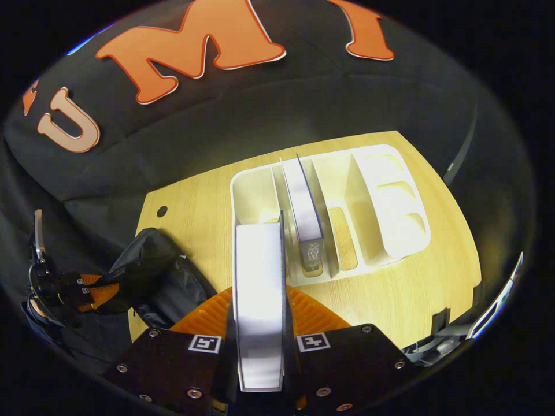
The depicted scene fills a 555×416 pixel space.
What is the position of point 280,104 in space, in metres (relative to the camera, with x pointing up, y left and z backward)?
(0.298, -0.015, -0.402)

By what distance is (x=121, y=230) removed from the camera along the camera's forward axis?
0.598 meters

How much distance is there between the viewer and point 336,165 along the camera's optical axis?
36.3 centimetres

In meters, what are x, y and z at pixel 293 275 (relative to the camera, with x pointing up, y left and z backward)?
(-0.169, -0.039, -0.386)

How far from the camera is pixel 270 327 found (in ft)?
0.326

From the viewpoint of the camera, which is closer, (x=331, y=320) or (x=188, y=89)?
(x=331, y=320)

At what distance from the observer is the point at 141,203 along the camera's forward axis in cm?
71.5

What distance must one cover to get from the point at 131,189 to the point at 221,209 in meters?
0.476

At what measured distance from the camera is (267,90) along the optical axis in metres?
0.355

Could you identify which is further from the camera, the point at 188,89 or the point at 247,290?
the point at 188,89

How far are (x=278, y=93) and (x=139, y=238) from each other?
2.022 ft

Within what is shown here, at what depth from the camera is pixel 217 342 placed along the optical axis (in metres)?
0.058

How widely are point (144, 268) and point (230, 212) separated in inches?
11.80

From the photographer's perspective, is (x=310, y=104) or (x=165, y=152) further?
(x=165, y=152)

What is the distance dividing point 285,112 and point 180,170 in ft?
1.417

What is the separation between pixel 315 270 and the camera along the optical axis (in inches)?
14.80

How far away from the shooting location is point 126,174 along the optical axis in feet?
1.706

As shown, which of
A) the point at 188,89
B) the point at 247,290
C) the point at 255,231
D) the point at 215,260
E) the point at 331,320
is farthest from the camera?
the point at 215,260

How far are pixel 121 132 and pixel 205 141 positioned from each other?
10.64 inches

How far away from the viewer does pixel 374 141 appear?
1.787ft

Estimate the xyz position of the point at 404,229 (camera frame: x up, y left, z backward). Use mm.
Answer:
(-40, -227, -271)

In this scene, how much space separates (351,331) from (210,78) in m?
0.486

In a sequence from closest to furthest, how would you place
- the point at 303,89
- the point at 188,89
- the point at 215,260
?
the point at 188,89
the point at 303,89
the point at 215,260
